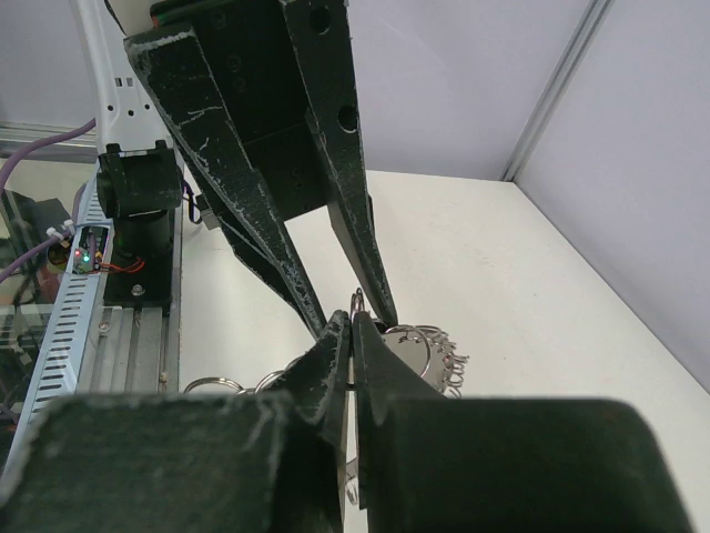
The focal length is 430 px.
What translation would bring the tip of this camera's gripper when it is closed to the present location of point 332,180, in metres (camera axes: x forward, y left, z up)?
(0.008, 0.007, 0.050)

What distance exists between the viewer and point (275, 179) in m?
0.188

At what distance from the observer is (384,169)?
93.5 centimetres

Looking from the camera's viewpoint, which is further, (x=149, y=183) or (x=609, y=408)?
(x=149, y=183)

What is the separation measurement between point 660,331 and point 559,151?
406 mm

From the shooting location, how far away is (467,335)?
1.890 feet

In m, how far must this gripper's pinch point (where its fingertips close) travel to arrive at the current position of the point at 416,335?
0.034

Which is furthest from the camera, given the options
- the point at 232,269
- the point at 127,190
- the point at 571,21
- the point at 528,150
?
the point at 528,150

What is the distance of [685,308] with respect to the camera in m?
0.660

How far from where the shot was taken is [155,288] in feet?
1.670

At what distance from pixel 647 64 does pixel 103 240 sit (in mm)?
888

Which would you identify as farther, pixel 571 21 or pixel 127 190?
pixel 571 21

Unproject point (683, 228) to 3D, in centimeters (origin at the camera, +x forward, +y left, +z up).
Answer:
(66.3, -50.8, 6.4)

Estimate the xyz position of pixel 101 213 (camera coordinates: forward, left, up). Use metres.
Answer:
(0.585, 0.349, 0.076)

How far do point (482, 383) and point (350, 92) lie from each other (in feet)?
1.466

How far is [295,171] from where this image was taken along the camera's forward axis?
0.622 ft

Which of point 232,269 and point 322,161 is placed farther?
point 232,269

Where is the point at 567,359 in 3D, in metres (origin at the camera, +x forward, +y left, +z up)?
(0.588, -0.289, -0.123)

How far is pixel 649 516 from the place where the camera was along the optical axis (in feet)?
0.095

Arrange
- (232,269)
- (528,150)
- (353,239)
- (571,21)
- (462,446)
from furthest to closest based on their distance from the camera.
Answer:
1. (528,150)
2. (571,21)
3. (232,269)
4. (353,239)
5. (462,446)

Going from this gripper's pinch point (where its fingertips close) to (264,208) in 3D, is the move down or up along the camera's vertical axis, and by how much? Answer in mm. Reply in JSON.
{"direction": "up", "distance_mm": 39}

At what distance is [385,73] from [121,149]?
20.35 inches

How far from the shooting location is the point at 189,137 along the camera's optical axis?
0.140m

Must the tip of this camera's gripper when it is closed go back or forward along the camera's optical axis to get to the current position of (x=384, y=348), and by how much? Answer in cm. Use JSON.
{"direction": "back", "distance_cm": 4.1}

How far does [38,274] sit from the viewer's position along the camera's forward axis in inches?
19.86

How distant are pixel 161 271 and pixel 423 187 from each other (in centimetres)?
52.7

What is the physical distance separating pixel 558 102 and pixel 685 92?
258 millimetres
